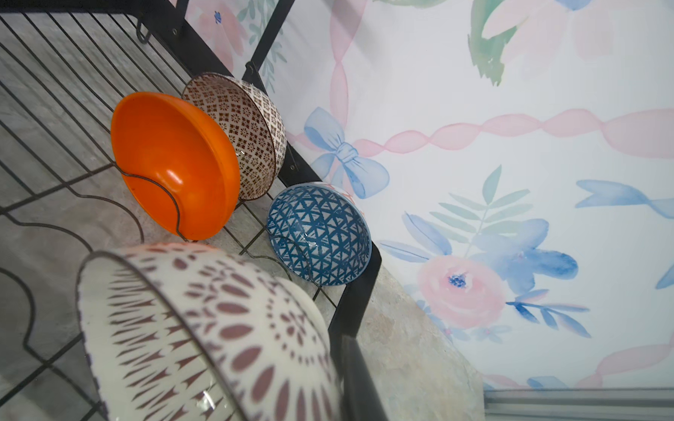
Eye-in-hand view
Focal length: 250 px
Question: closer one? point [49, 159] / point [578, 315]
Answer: Point [49, 159]

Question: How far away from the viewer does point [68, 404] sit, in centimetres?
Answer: 15.3 centimeters

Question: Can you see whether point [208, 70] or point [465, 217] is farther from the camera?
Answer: Point [465, 217]

